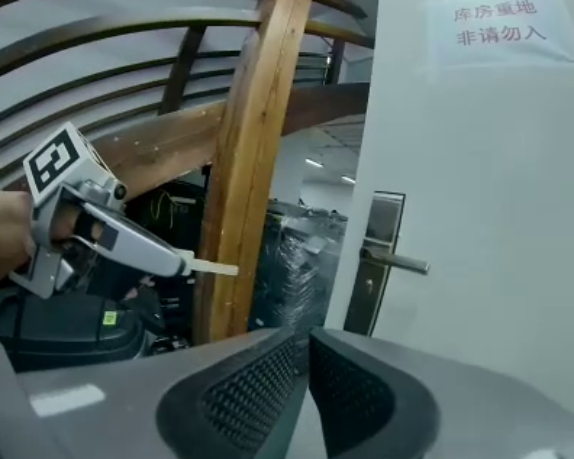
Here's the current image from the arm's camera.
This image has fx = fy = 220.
Checking the spot at (432, 232) against the spot at (344, 87), the one with less depth is the spot at (432, 232).
Taking depth into account, the spot at (370, 329) and the spot at (394, 207) are 27 centimetres apart.
The scene depth at the spot at (273, 54) is 62 centimetres.
